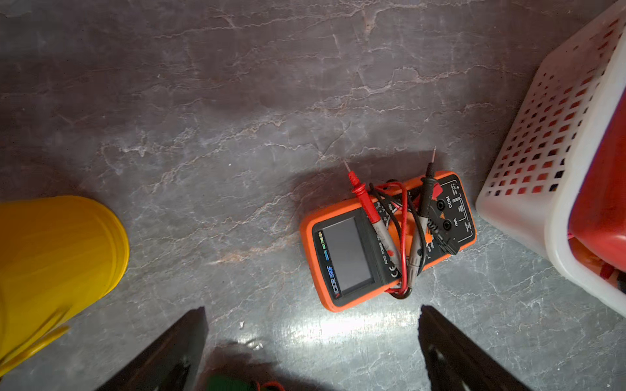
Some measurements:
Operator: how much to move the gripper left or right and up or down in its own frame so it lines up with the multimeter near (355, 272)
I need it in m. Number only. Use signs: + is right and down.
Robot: (0.039, 0.054)
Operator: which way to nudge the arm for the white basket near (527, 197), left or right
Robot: right
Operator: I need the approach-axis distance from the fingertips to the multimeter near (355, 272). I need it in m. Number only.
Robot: 0.078
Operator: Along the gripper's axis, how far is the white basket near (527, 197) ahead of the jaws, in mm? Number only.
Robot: 98
